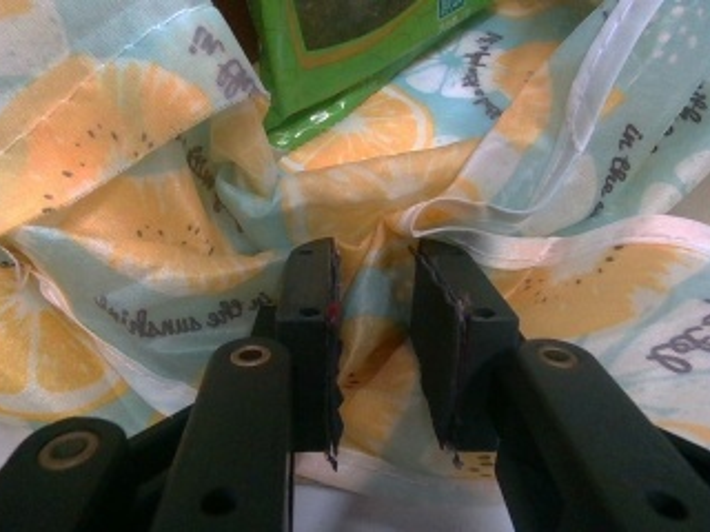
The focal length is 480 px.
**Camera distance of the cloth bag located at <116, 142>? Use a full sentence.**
The z-distance from the camera to the cloth bag located at <116, 142> is 78 mm.

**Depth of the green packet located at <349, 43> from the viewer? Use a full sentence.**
The distance between the camera and the green packet located at <349, 43> comes out to 140 mm.

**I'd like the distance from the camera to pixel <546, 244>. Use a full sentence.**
As far as I can tell, pixel <546, 244> is 95 mm from the camera.

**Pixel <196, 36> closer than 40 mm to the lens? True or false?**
False

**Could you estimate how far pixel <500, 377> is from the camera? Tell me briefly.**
The depth of pixel <500, 377> is 73 mm.

